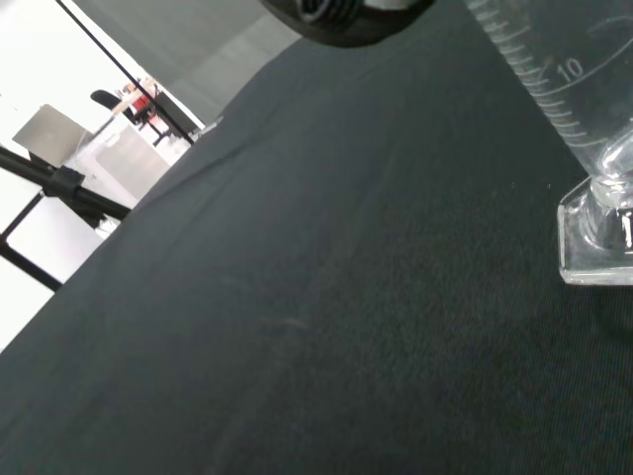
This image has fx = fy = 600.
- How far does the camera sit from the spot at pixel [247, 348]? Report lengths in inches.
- approximately 10.1 inches
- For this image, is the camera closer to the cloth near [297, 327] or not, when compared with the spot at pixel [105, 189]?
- yep
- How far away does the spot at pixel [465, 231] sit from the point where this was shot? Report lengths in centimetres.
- approximately 21.2 centimetres
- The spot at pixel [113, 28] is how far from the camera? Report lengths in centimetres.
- approximately 137.8 centimetres
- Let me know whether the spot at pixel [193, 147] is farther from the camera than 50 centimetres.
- yep
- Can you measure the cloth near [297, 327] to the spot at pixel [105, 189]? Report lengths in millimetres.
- approximately 2640 millimetres
